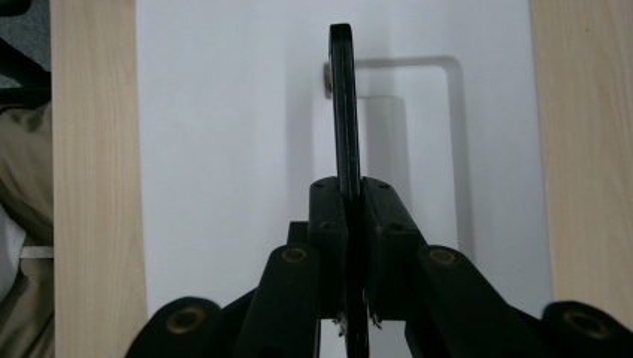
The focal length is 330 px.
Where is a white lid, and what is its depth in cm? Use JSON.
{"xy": [224, 149], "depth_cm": 28.5}
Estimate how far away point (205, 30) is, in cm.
28.8
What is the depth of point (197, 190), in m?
0.285
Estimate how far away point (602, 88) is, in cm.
28.8
